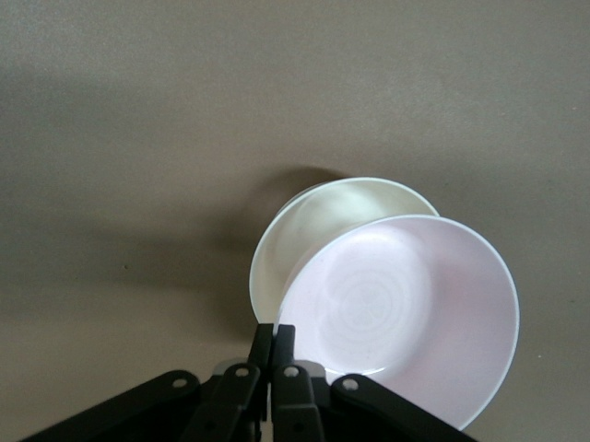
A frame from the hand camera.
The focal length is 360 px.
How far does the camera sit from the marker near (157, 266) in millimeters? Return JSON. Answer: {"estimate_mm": null}
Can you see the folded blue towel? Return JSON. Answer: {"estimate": false}
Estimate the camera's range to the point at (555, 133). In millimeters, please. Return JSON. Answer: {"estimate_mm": 239}
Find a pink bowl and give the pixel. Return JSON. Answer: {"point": [405, 314]}
